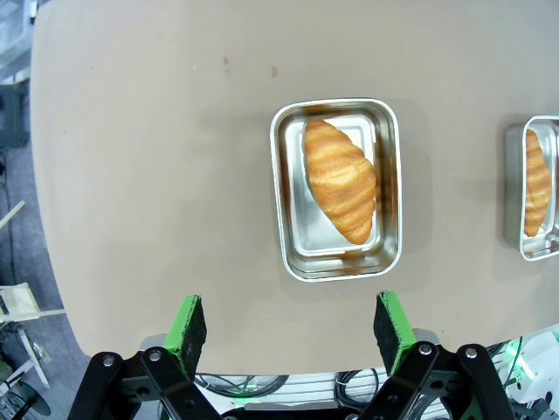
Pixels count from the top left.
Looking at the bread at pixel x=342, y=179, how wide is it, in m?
0.070 m, roughly.

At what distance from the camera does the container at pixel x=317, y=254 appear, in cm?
Approximately 38.5 cm.

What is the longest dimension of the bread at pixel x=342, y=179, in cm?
About 12.6 cm.

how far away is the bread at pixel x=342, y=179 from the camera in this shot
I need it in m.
Roughly 0.314 m.

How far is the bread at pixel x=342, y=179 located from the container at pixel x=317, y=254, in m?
Close to 0.111 m.

